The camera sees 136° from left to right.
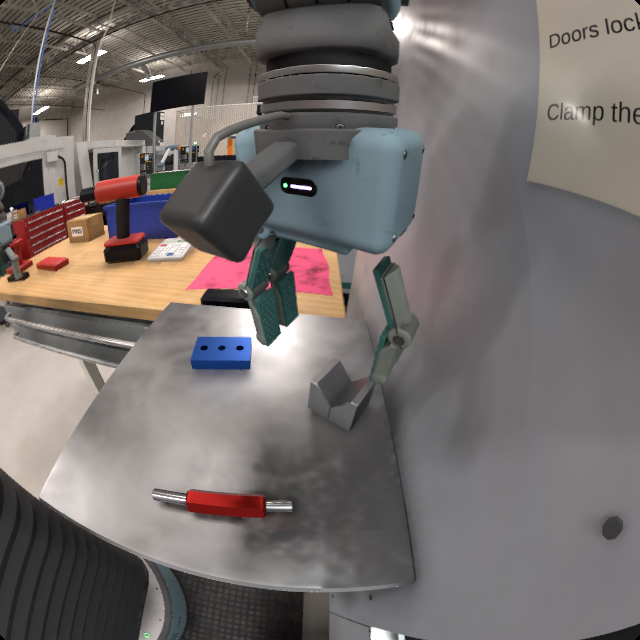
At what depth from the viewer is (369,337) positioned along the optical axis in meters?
0.38

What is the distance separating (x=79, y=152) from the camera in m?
2.48

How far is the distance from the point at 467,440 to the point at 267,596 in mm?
1100

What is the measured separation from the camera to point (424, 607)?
0.326 ft

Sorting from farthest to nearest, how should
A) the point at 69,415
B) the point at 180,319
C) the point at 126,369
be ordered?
the point at 69,415, the point at 180,319, the point at 126,369

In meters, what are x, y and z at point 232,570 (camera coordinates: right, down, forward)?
(-0.061, 0.173, 0.123)

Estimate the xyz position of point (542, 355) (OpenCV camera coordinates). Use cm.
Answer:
(9.0, 1.4, 8.3)

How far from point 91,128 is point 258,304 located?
1857.1cm

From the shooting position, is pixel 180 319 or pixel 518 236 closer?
pixel 518 236

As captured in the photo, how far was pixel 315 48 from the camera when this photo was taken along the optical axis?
61mm

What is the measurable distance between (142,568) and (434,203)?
1089 millimetres

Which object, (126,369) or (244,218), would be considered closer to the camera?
(244,218)

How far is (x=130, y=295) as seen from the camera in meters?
0.43

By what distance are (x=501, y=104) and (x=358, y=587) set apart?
31.7cm

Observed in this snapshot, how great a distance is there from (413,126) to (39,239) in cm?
354.9

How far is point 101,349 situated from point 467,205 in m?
0.68

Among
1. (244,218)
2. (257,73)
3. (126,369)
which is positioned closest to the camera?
(244,218)

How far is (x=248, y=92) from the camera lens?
28.635 feet

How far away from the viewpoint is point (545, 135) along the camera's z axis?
0.225ft

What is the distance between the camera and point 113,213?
674 mm

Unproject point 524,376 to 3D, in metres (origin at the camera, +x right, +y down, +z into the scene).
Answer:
(0.089, 0.024, 0.092)

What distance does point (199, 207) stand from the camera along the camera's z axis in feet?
0.20

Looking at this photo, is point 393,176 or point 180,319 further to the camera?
point 180,319
